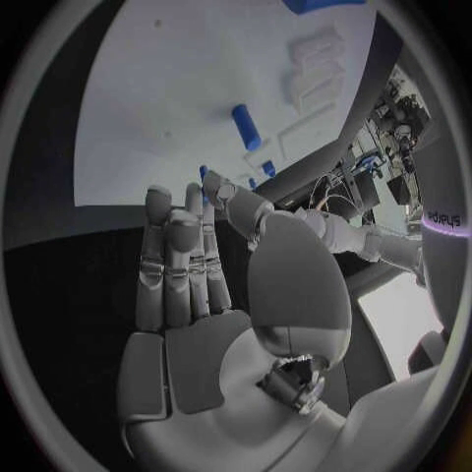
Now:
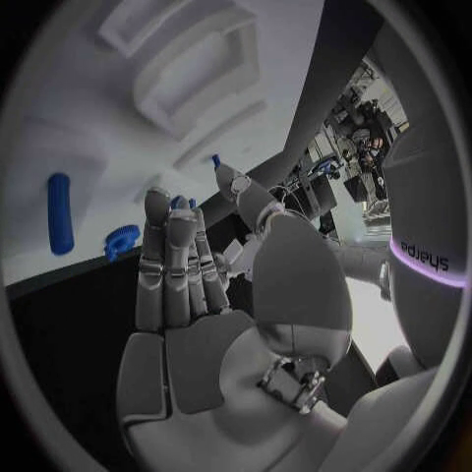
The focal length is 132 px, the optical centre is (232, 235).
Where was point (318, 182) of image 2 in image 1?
[361, 178]
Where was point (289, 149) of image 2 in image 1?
[341, 139]
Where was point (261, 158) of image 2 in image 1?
[322, 143]
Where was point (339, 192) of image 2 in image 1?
[382, 192]
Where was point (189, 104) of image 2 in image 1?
[305, 99]
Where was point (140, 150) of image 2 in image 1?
[273, 116]
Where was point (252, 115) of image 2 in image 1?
[327, 110]
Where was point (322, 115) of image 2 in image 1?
[366, 112]
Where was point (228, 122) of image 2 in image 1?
[316, 113]
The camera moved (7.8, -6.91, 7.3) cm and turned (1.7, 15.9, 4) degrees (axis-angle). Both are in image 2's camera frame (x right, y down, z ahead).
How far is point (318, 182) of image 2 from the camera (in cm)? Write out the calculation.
In image 1: (361, 178)
Lens distortion: too large to triangulate
Depth by eye ≈ 117.3 cm
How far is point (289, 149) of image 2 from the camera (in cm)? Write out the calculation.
In image 1: (341, 139)
Lens distortion: too large to triangulate
Depth by eye ≈ 26.5 cm
